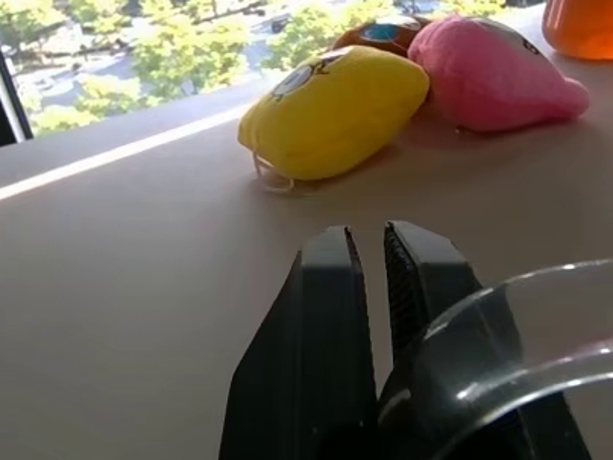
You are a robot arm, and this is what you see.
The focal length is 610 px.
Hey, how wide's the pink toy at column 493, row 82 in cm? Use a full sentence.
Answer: The pink toy at column 493, row 82 has a width of 5.3 cm.
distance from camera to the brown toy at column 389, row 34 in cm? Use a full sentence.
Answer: The range from the camera to the brown toy at column 389, row 34 is 35.2 cm.
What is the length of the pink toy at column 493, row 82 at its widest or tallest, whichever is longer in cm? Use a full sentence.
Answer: The estimated length of the pink toy at column 493, row 82 is 7.6 cm.
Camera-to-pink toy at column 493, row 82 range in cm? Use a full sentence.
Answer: The z-distance from the camera to the pink toy at column 493, row 82 is 29.8 cm.
